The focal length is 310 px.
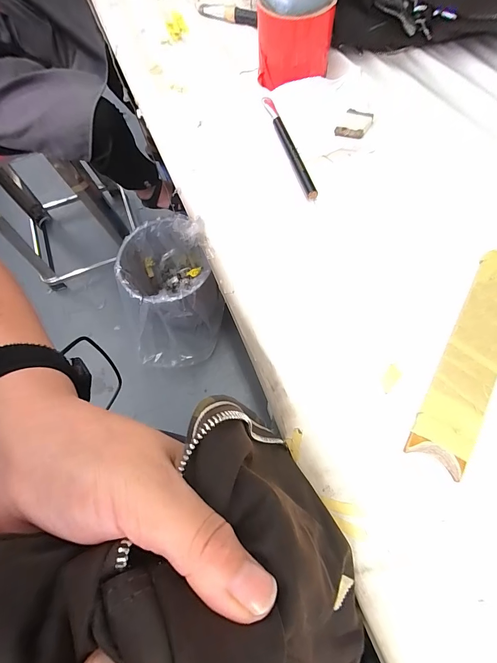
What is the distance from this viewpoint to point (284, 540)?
0.123 metres

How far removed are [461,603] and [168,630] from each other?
0.182 meters

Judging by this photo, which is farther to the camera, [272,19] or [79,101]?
[79,101]

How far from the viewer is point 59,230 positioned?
1359 millimetres

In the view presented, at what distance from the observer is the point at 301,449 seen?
0.700ft

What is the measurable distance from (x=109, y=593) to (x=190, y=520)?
3.2 cm

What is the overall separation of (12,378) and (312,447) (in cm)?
17.4

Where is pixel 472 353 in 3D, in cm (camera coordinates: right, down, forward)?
(15.7, 1.6, 22.2)

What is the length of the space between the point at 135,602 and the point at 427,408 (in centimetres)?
19.4

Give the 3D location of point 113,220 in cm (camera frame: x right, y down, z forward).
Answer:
(-46.8, -38.5, 109.1)

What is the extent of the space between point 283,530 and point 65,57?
3.409 feet

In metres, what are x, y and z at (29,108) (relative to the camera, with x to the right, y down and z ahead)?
(-0.427, -0.436, 0.615)

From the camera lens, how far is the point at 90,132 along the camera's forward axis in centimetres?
64.2

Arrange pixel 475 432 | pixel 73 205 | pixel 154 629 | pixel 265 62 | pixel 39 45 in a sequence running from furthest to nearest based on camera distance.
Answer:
pixel 73 205 → pixel 39 45 → pixel 265 62 → pixel 475 432 → pixel 154 629

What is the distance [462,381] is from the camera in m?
0.215

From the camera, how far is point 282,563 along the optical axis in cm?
11.7

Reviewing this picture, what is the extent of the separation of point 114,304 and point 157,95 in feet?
3.132

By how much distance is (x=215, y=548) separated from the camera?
108 mm

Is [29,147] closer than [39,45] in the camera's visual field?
Yes

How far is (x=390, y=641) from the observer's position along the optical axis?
0.589 ft

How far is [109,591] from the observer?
102 millimetres

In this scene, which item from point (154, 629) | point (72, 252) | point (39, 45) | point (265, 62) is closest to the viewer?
point (154, 629)
